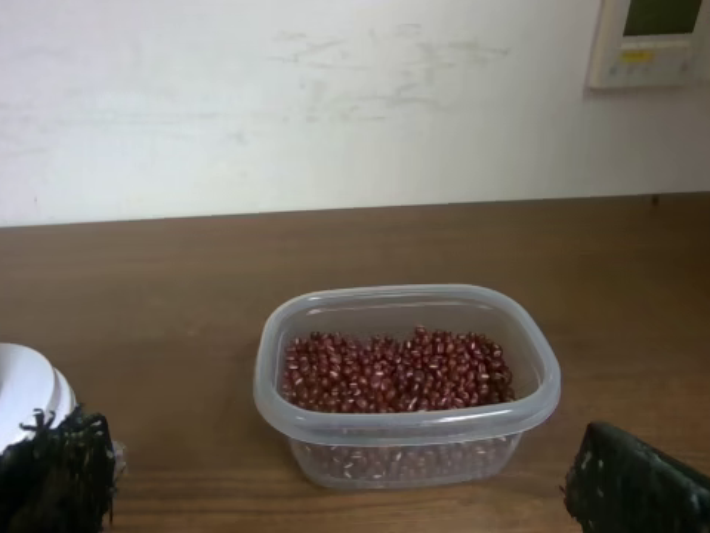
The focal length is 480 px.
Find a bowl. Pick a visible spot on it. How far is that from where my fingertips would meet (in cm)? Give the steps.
Where the fingertips would meet: pixel (348, 442), depth ~ 9.5 cm
Bowl: pixel (332, 446), depth ~ 24.2 cm
Ahead = object depth - fingertip depth = 24.2 - 9.5 = 14.7 cm
Right of the fingertips ~ -0.9 cm
Down from the fingertips ~ 5.6 cm
Total distance = sqrt(ahead**2 + right**2 + down**2) = sqrt(14.7**2 + (-0.9)**2 + 5.6**2) = 15.8 cm
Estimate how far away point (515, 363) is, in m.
0.29
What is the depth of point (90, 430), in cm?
8.9
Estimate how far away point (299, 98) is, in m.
0.56
